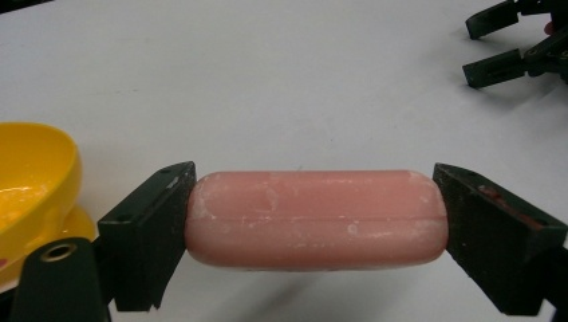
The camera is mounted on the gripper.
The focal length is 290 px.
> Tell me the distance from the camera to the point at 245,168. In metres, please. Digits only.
0.201
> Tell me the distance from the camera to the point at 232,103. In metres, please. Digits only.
0.234
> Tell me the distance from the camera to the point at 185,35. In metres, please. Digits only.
0.282
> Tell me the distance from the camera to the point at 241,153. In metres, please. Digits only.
0.207
